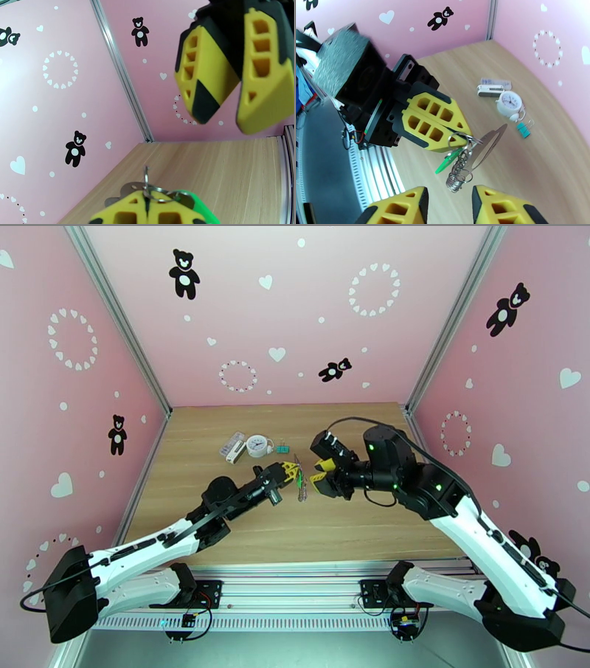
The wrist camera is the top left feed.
Input: Camera-to-point (161,56) range?
[A] 70.2 cm
[B] 182.1 cm
[C] 113.1 cm
[D] 293.2 cm
Output: A
Input: Along the viewing direction, how far away is point (42,62)?
[A] 54.2 cm
[B] 13.9 cm
[C] 7.1 cm
[D] 27.5 cm
Output: A
Input: For the log: distance between point (250,123) and point (82,123)?
[A] 202.7 cm
[B] 117.6 cm
[C] 68.2 cm
Output: C
Input: Roughly how far is point (42,62) from point (156,195) in the actual scene?
[A] 67.6 cm
[B] 36.5 cm
Output: A
Input: How far from the camera would you say point (269,201) is?
[A] 26.8 cm
[B] 38.6 cm
[C] 12.9 cm
[D] 18.6 cm
Output: A
Input: Need depth of point (82,123) from the camera.
[A] 66.3 cm
[B] 33.9 cm
[C] 17.3 cm
[D] 129.8 cm
Output: A
